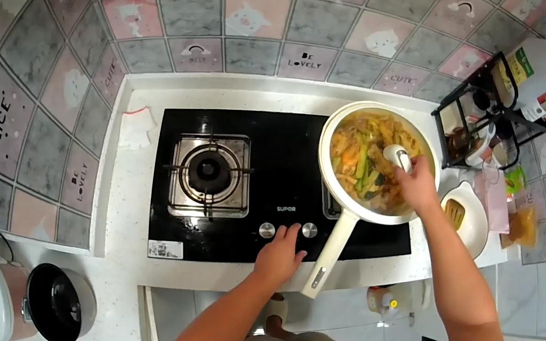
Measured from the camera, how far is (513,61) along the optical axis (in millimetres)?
493

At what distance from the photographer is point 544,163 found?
606mm

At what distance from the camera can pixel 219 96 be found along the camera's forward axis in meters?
0.797

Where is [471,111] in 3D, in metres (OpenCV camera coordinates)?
(0.592, -0.189, 0.675)

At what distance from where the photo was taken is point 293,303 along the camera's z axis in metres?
1.312

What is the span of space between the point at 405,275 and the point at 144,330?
0.748 m

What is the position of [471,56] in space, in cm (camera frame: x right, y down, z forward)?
(53.5, -32.9, 58.3)

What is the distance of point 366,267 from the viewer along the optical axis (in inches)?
26.94

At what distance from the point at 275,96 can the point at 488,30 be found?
63.3cm

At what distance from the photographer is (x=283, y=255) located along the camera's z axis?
0.509 metres

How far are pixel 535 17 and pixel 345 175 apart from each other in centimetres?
66.2

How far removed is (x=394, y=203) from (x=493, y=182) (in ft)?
1.365

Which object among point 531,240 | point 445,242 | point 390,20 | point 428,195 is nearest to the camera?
point 445,242

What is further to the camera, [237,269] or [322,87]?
[322,87]

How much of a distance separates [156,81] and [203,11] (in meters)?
0.305

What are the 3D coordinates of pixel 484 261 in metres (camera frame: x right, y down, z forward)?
(0.787, 0.346, 0.791)

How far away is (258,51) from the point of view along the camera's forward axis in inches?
26.82

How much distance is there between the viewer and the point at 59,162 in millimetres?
454

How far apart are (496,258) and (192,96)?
3.912 ft

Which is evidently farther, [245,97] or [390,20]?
[245,97]

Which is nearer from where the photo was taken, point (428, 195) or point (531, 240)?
point (428, 195)

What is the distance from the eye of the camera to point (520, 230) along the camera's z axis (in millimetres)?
677

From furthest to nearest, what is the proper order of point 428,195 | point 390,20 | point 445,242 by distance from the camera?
point 390,20
point 428,195
point 445,242
